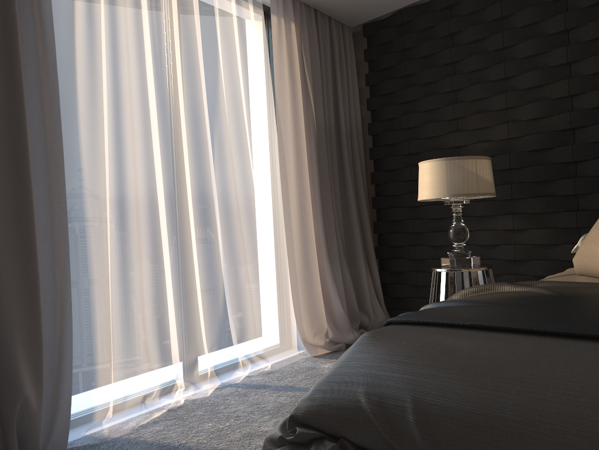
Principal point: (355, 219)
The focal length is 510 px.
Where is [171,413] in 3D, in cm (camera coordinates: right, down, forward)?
(-92, 96, 256)

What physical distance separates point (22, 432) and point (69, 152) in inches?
45.3

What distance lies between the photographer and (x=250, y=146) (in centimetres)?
330

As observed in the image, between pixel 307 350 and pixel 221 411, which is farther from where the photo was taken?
pixel 307 350

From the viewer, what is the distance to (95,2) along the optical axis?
238 centimetres

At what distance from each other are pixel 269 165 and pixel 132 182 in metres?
1.01

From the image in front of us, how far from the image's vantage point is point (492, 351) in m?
1.27

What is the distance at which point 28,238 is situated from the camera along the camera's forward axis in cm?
197

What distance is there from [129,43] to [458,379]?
229 centimetres

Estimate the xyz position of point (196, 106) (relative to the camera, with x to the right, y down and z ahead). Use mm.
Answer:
(-893, -630, 2877)

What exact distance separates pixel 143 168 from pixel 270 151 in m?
0.97

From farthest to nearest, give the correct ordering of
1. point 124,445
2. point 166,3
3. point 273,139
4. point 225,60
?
point 273,139, point 225,60, point 166,3, point 124,445

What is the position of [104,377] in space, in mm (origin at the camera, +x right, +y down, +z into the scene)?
(-1146, 714, 2342)

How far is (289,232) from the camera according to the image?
11.4 feet

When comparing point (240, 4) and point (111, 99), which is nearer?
point (111, 99)

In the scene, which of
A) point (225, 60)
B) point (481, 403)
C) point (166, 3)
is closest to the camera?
point (481, 403)

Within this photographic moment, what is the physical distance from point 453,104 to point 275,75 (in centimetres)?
126

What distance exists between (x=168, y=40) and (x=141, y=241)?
1063mm

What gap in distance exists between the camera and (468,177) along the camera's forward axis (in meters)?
2.88

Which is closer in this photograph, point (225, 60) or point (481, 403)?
point (481, 403)

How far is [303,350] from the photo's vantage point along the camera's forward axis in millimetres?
3719

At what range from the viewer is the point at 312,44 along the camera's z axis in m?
3.78

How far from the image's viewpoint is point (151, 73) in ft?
8.54
